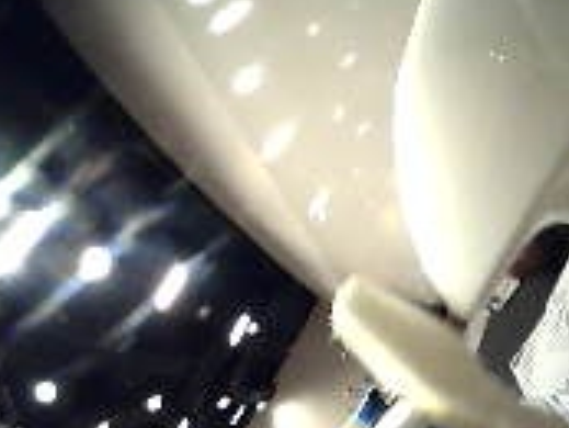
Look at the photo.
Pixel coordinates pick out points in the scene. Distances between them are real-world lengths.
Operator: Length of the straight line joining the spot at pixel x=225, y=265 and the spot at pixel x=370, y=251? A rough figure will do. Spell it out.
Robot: Two hundred eighty centimetres.
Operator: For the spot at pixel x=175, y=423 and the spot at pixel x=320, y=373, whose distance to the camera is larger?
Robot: The spot at pixel x=320, y=373.
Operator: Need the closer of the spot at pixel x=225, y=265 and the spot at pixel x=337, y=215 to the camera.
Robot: The spot at pixel x=337, y=215.
